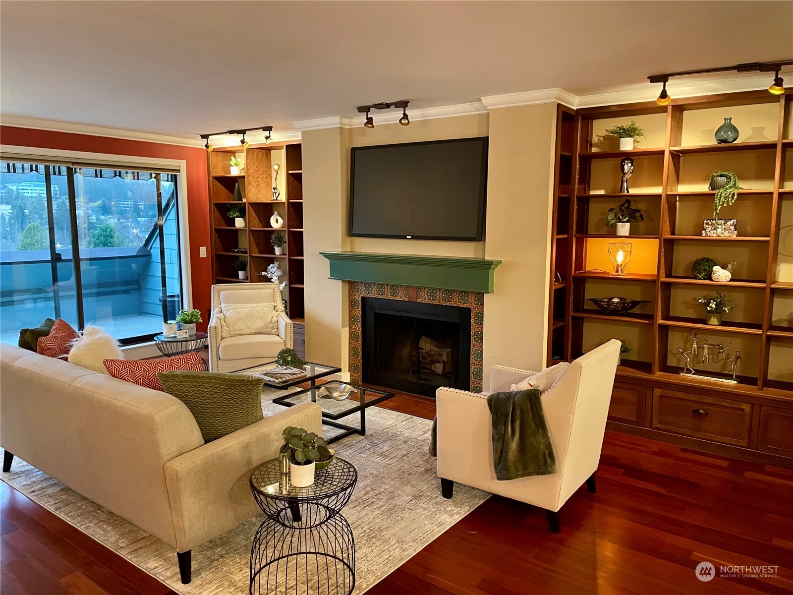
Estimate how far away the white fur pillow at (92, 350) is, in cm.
326.4
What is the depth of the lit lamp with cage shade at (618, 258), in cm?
475.0
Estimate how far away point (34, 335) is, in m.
3.77
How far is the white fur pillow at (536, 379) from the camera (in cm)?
308.0
